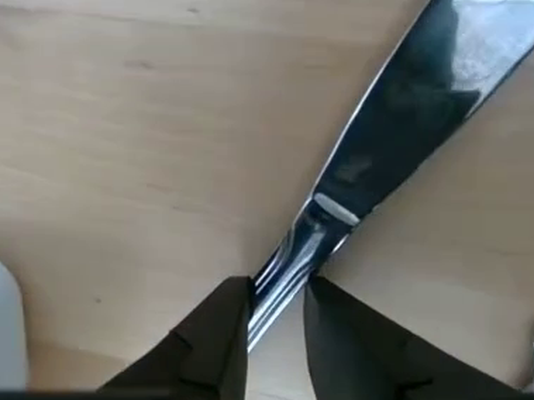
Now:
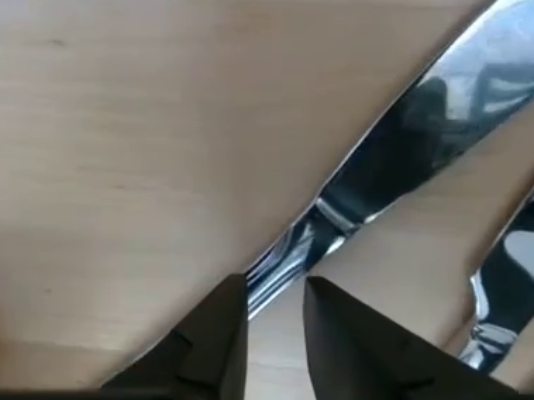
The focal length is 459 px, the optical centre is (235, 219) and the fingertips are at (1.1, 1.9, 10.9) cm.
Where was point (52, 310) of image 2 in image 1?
[96, 319]
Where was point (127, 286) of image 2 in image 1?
[161, 304]
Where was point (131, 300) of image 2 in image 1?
[163, 317]
